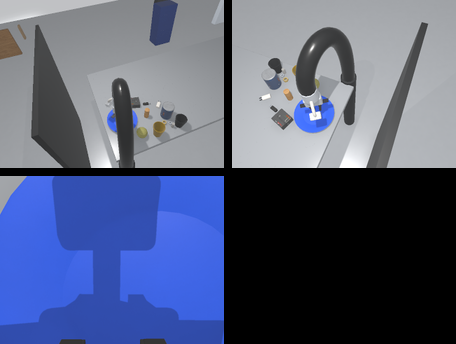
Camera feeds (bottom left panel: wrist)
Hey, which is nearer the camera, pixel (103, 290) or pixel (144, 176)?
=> pixel (144, 176)
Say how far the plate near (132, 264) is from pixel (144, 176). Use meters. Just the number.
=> 0.051
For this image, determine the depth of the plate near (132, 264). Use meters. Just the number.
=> 0.148
